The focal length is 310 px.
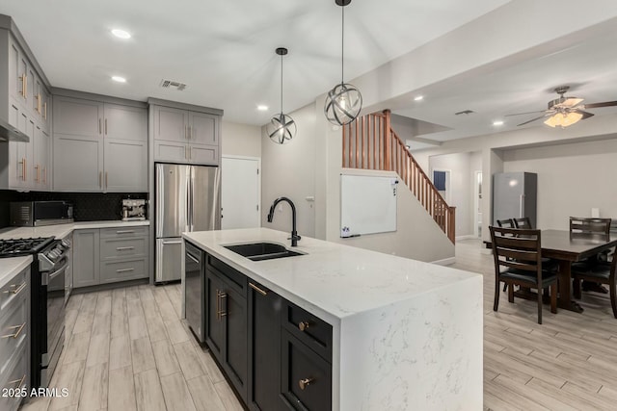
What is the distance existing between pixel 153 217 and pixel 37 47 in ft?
7.37

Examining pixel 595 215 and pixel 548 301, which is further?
pixel 595 215

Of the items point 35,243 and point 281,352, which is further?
point 35,243

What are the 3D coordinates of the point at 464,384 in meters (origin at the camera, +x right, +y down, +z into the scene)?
(0.71, 0.82, 1.41)

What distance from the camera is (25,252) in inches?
74.5

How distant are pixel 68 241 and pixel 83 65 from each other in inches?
76.3

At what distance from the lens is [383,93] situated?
10.8ft

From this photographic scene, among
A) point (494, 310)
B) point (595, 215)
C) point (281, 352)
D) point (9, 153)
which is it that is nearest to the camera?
point (281, 352)

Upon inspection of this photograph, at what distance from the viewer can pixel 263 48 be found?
2.94m

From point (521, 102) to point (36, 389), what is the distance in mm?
6153

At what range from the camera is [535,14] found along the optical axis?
2107mm

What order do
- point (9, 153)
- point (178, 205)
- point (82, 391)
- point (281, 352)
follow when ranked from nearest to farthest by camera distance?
point (281, 352) → point (82, 391) → point (9, 153) → point (178, 205)

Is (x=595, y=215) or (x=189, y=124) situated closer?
(x=189, y=124)

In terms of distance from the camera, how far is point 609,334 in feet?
9.29

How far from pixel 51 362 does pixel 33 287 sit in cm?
60

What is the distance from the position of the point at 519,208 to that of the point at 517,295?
3.47 metres

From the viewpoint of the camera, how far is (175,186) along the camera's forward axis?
4.48 meters

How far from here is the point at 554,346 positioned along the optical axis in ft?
8.52

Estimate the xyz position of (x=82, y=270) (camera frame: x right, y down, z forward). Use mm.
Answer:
(-2871, 833, 3922)

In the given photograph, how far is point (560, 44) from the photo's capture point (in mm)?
2090

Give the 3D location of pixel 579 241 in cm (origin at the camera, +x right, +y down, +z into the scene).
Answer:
(317, 42, 360)

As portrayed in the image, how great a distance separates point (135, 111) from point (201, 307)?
11.2 ft

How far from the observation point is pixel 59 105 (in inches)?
156
